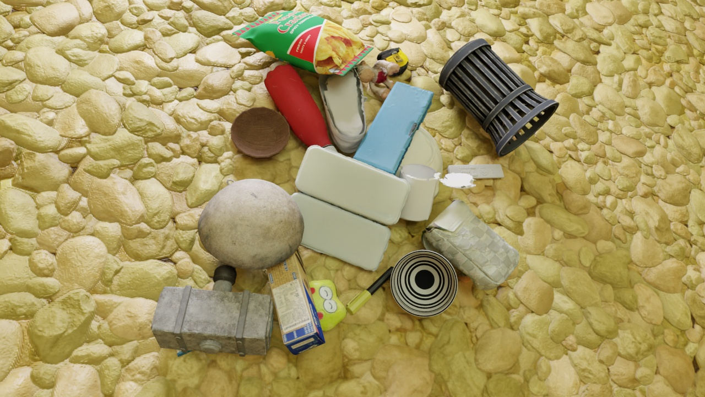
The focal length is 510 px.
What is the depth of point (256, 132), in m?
1.000
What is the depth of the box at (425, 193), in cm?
98.3
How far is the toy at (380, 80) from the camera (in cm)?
113.4
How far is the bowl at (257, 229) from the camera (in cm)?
84.8
